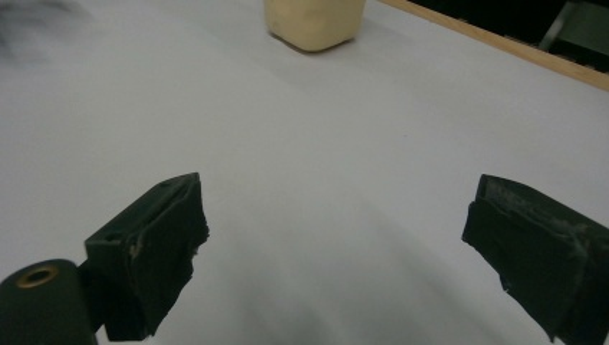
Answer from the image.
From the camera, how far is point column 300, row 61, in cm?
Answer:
~30.4 centimetres
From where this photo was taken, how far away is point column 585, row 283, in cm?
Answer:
~5.8 centimetres
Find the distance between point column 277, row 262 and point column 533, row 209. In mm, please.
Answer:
~120 millimetres
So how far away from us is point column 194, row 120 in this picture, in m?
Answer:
~0.234 metres
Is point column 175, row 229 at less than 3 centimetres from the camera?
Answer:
no
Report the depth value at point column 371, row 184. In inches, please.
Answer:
~8.0 inches
